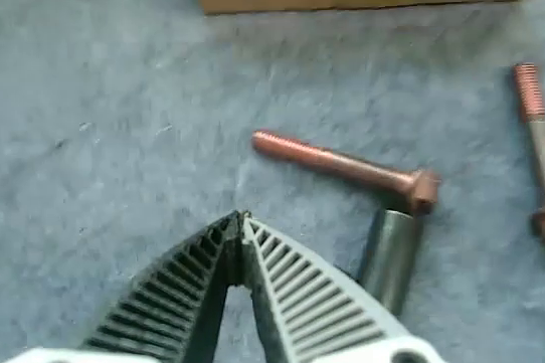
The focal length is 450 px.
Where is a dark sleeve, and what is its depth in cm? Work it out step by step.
Location: (388, 255)
Edge pixels: (363, 254), (412, 267)
Size in pixels = √((412 − 363)² + (267 − 254)²) = 51 px
True size ≈ 1.6 cm
Depth = focal length × true size / size in pixels = 450 × 1.6 / 51 = 14.1 cm
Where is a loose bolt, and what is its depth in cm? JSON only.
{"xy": [340, 165], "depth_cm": 17.2}
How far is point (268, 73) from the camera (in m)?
0.206
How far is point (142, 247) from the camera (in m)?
0.179
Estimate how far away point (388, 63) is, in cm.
19.8
